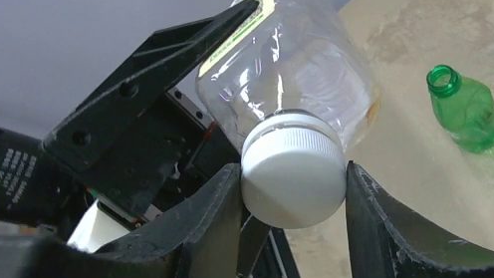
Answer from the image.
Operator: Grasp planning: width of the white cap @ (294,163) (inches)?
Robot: 1.4 in
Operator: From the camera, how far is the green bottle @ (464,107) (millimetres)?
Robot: 389 mm
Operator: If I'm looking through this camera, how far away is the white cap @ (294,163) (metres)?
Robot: 0.133 m
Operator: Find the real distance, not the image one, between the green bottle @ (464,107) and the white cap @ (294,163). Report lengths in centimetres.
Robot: 30.7 cm
